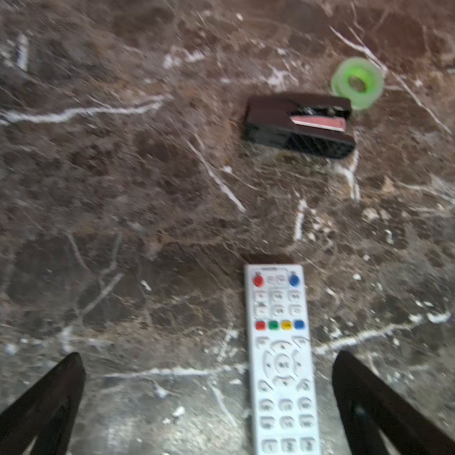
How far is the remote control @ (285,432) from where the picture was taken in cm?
19.1
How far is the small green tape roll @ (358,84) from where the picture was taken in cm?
27.3
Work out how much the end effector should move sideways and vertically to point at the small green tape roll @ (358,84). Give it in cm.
16.8 to the right / 8.6 up
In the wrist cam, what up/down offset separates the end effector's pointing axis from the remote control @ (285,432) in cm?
13.1 down
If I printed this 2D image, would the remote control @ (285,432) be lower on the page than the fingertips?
yes
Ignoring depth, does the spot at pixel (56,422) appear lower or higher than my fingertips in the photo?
lower
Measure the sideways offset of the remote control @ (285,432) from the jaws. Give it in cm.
6.1 to the right
